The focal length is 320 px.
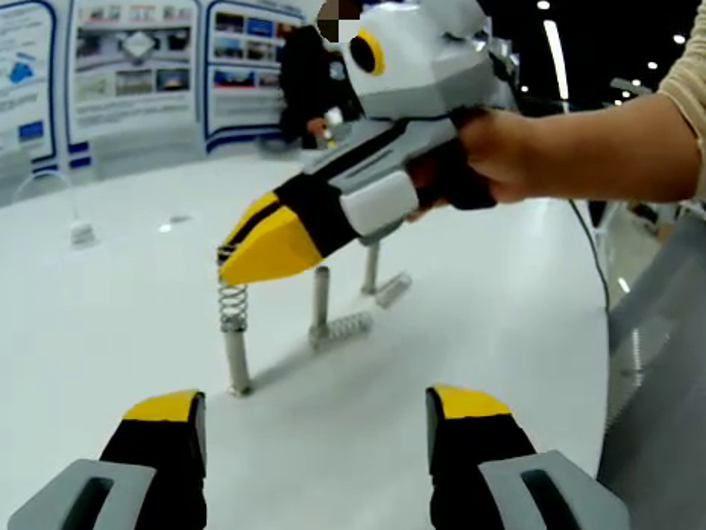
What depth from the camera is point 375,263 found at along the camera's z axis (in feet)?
1.01

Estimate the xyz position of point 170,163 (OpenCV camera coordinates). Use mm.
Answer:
(-627, -351, 949)

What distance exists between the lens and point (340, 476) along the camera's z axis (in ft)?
0.48

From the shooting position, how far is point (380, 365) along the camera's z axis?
0.23 metres

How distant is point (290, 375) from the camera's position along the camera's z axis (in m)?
0.21

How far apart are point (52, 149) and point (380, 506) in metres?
2.21

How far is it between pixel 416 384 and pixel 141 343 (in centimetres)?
21.2

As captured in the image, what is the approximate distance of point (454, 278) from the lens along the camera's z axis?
1.181ft

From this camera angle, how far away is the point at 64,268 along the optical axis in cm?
28.7

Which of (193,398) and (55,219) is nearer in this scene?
(193,398)

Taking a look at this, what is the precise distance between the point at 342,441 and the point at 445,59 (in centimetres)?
20.8

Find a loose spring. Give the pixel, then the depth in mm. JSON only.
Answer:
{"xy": [348, 327], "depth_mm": 264}

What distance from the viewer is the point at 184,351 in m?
0.22

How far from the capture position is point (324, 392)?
7.97 inches

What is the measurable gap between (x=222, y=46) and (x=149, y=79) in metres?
0.62

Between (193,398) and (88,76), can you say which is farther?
(88,76)

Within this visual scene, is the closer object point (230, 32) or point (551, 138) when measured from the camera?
point (551, 138)

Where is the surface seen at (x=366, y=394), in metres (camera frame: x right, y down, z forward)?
(0.011, 0.086, 0.204)
